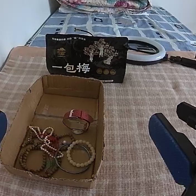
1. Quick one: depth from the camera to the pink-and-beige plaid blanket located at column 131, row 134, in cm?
39.1 cm from the camera.
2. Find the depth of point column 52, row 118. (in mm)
Its depth is about 402 mm.
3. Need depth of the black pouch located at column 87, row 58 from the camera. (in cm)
Looks like 48.4 cm.
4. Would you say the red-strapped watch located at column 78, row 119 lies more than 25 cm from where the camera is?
yep
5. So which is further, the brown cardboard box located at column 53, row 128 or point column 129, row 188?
The brown cardboard box located at column 53, row 128, it's more distant.
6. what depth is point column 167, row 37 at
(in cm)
Approximately 88.8 cm.
